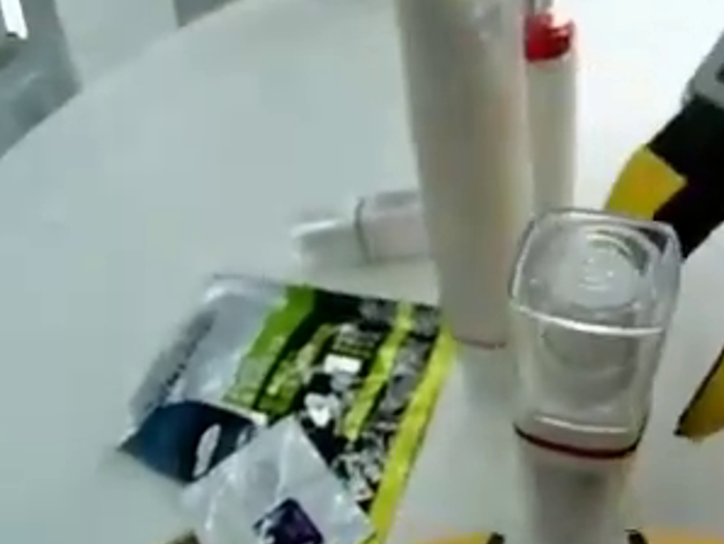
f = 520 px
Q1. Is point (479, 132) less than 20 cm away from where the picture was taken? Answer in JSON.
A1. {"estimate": true}

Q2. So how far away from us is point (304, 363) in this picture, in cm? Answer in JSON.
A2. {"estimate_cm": 23.3}

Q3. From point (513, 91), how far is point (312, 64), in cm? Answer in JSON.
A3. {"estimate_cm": 47.5}

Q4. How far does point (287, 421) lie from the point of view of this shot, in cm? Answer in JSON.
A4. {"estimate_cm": 21.3}

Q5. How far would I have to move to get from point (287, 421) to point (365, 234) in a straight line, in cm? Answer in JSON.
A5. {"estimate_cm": 10.0}

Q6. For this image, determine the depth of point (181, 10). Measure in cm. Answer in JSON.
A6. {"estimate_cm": 287.4}

